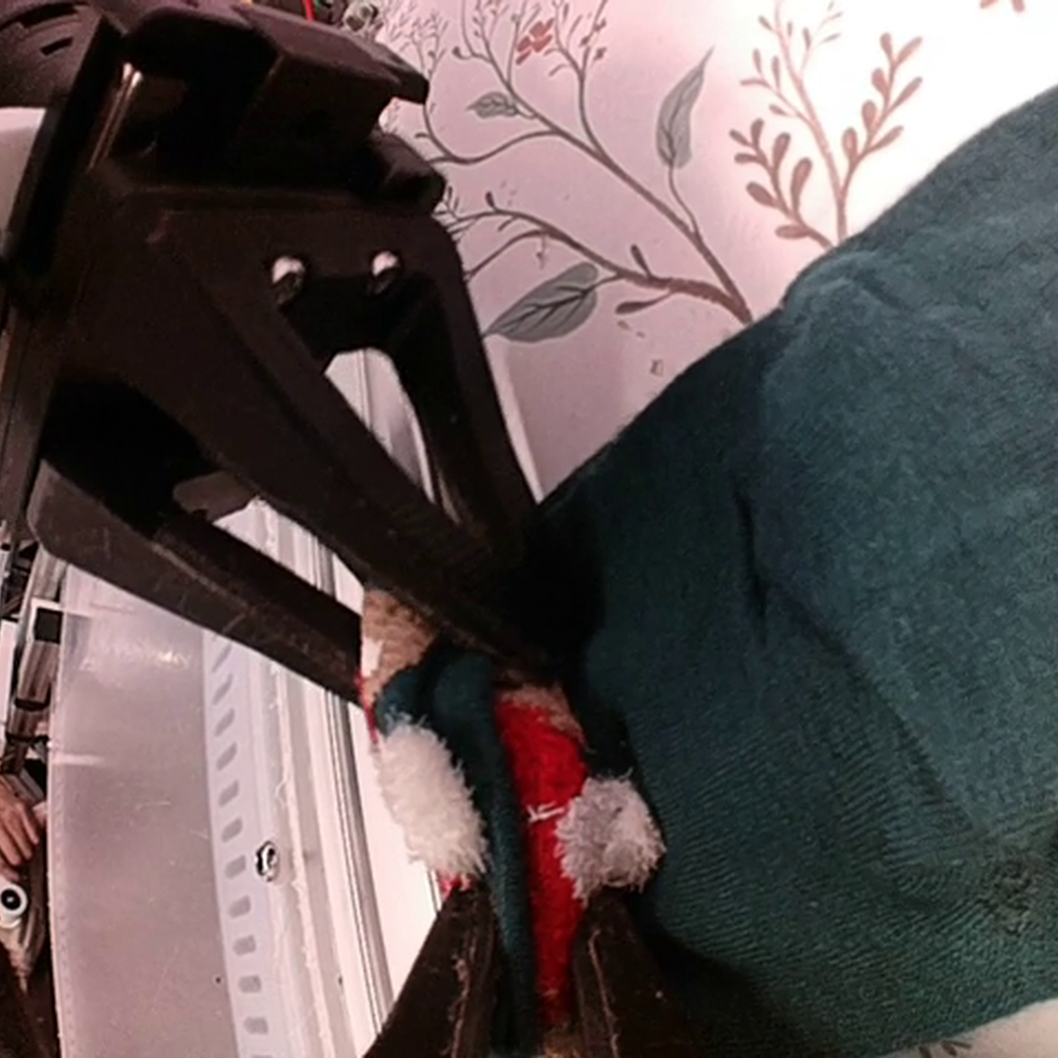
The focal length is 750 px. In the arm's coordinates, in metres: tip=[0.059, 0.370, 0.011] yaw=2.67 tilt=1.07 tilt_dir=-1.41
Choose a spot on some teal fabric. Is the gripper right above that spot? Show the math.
Teal fabric: at (898, 567)
Where the gripper would land: (581, 900)
Error right in the picture ≈ 0.053 m
Error up in the picture ≈ 0.036 m
Picture right, in the arm's axes = (cos(yaw), sin(yaw)) = (cos(2.67), sin(2.67)) = (-0.891, 0.454)
Picture up, in the arm's axes = (-sin(yaw), cos(yaw)) = (-0.454, -0.891)
Move = error right × picture right + error up × picture up = 0.053 × (-0.891, 0.454) + 0.036 × (-0.454, -0.891) = (-0.064, -0.008) m
Target = tip + move = (0.059, 0.370) + (-0.064, -0.008) = (-0.005, 0.362) m
Distance to move = √((-0.064)² + (-0.008)²) = 0.064 m
Lined up (within 0.02 m)? 0.064 ≥ 0.02, so no
